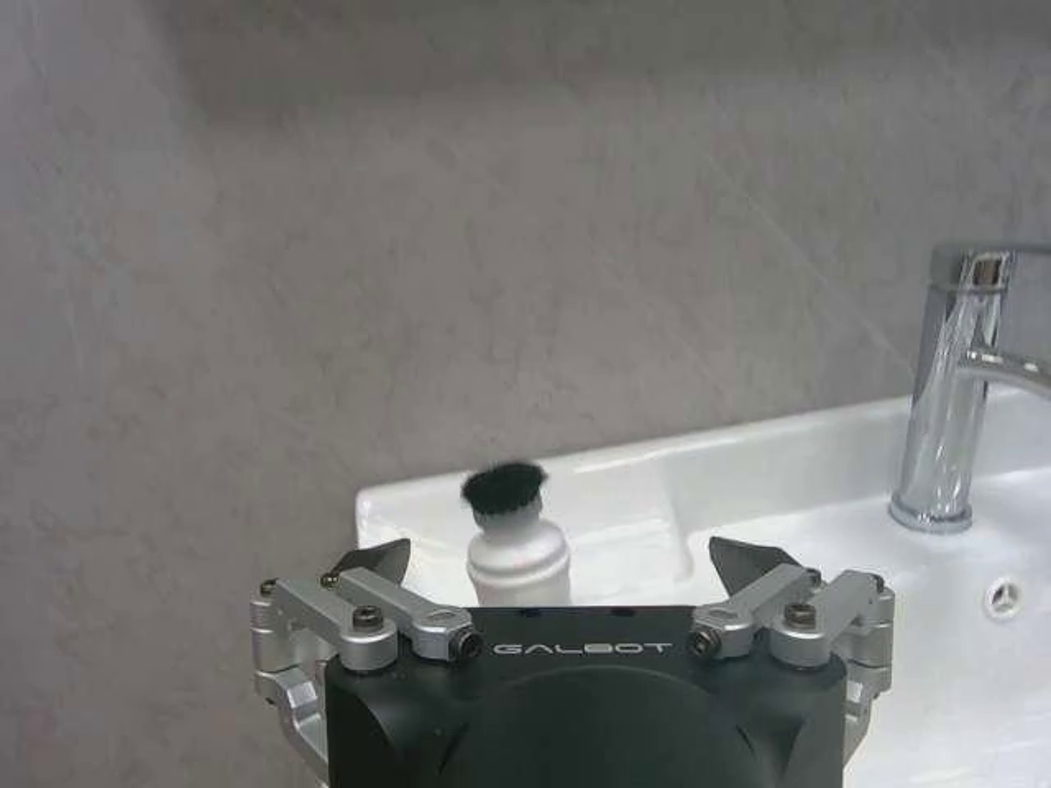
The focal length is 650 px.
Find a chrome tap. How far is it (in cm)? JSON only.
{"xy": [961, 357], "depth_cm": 40.6}
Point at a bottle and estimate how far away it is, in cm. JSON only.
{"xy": [519, 550], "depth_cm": 23.6}
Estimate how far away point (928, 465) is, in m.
0.44
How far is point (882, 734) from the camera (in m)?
0.40
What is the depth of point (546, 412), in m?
0.46
